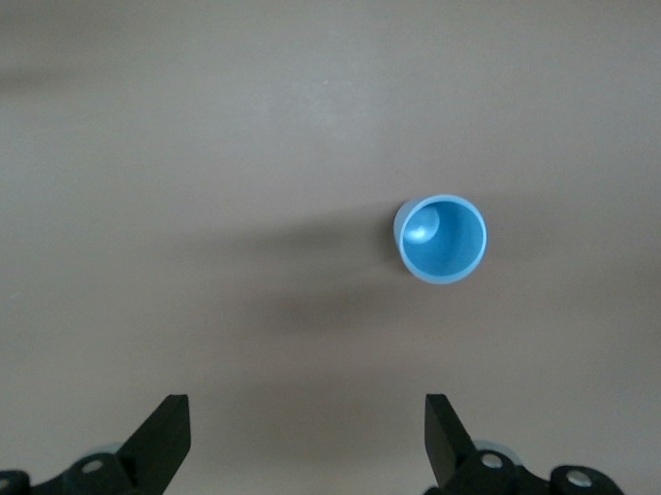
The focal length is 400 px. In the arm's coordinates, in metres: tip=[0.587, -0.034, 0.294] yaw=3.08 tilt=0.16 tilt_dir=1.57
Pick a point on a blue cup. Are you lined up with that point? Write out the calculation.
Blue cup: pixel (439, 229)
Spot straight below the gripper: (321, 239)
Offset right in the image ≈ 0.134 m
Offset up in the image ≈ 0.011 m
Image right, in the arm's axes = (cos(yaw), sin(yaw)) = (cos(3.08), sin(3.08)) = (-0.998, 0.062)
Image up, in the arm's axes = (-sin(yaw), cos(yaw)) = (-0.062, -0.998)
Move = offset right × image right + offset up × image up = 0.134 × (-0.998, 0.062) + 0.011 × (-0.062, -0.998) = (-0.134, -0.003) m
Goal = tip + move = (0.587, -0.034) + (-0.134, -0.003) = (0.453, -0.037) m
Distance to move = √((-0.134)² + (-0.003)²) = 0.134 m
Lined up (within 0.02 m)? 0.134 ≥ 0.02, so no
